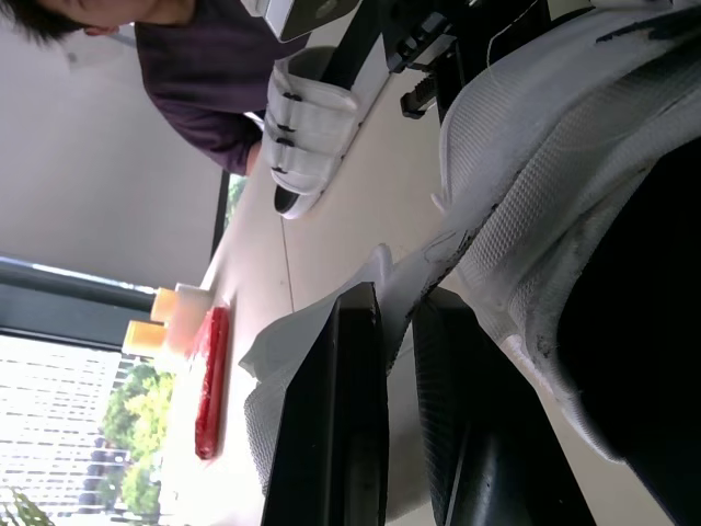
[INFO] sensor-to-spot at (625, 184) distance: 8 cm
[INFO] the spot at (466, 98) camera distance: 12 cm
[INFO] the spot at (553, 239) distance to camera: 9 cm
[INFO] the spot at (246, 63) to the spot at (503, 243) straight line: 92 cm
